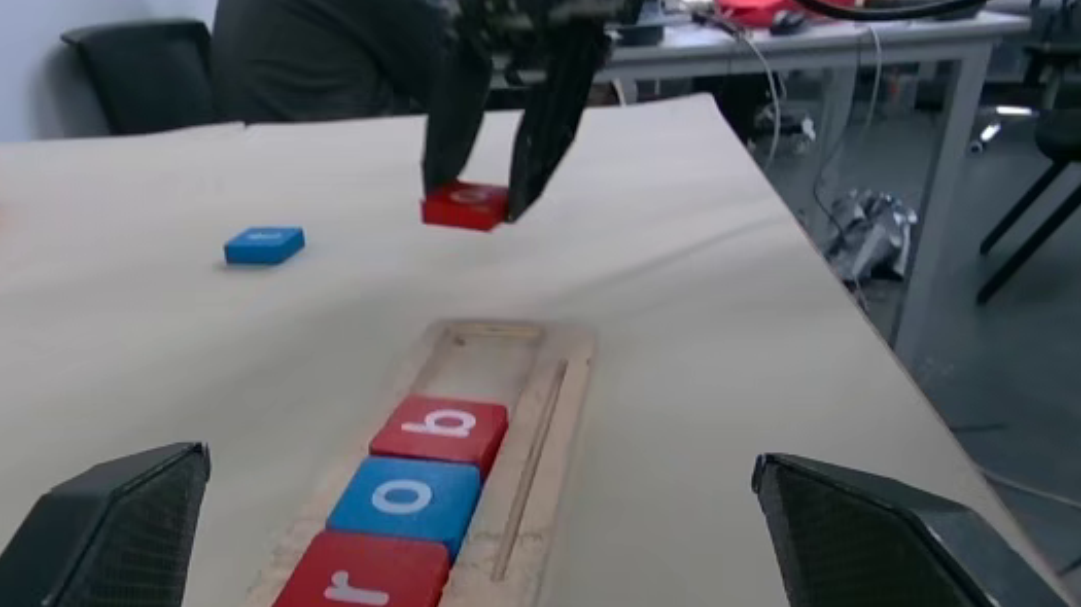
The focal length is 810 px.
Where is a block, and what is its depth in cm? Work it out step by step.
Pixel: (359, 595)
Opposite edges: (289, 580), (435, 606)
Size in the image = sqrt((435 - 289)^2 + (606 - 580)^2) = 148 px
Real size ≈ 3.1 cm
Distance from the camera = focal length * real size / size in the image = 810 * 3.1 / 148 = 17.0 cm
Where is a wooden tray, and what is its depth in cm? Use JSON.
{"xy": [530, 369], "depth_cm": 26.2}
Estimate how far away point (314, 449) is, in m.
0.238
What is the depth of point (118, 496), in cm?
7.6
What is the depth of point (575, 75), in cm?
29.0
